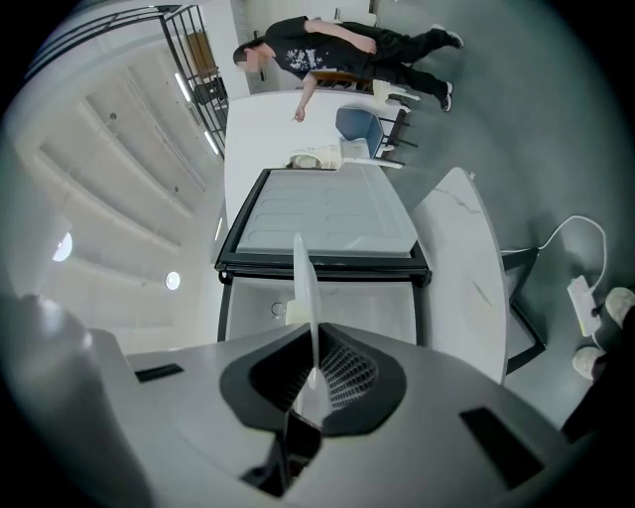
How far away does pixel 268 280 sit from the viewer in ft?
1.033

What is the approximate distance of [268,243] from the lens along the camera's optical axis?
0.300m

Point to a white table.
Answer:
(467, 267)

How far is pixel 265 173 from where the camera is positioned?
47.2 centimetres

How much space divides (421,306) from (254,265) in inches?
15.25

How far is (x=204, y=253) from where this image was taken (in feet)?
14.273

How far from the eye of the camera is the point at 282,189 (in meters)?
0.424

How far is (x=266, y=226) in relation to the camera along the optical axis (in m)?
0.341

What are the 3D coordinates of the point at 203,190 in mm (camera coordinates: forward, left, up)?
(4919, 4549, 2418)

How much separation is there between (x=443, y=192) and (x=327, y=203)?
11.11 inches

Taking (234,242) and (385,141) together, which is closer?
(234,242)

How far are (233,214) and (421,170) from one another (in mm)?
3537

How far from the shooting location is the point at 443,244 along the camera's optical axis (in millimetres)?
280

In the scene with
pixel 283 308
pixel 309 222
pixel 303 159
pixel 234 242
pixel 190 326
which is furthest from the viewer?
pixel 190 326

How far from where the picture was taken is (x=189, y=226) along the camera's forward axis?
4.468 metres

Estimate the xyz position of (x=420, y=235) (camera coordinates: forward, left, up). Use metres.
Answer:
(0.353, -0.273, 0.039)

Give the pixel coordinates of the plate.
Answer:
(303,287)

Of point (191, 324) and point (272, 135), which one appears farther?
point (191, 324)

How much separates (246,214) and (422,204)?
0.458 m
